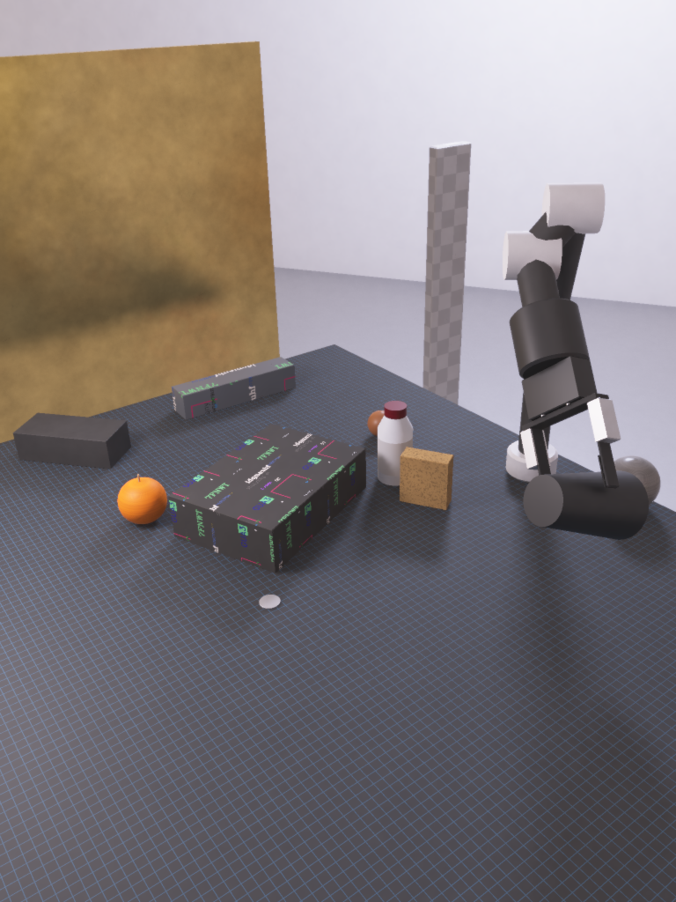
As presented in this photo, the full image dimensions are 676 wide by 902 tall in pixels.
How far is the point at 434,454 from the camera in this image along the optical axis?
1.047 meters

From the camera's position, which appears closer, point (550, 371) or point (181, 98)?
point (550, 371)

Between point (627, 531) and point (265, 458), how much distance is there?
462mm

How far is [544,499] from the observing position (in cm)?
78.1

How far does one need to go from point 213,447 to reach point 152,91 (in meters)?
0.655

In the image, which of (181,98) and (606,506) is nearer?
(606,506)

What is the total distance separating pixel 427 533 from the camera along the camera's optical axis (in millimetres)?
1016

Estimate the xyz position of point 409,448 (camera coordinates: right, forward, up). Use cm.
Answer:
(9.3, 106.3, 0.3)

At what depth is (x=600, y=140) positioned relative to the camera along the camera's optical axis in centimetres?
378.0

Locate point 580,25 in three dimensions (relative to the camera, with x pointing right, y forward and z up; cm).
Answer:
(106.6, 360.0, 187.1)

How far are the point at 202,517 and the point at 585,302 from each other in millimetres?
3496

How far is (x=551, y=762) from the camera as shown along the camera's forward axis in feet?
2.333

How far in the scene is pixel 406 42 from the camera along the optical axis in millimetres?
3910

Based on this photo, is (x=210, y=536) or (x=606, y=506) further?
(x=210, y=536)

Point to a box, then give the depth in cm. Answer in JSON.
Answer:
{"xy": [72, 440], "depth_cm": 116.5}

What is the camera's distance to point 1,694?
2.616 ft

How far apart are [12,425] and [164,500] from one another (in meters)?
0.594

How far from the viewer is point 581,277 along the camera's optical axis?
13.455 feet
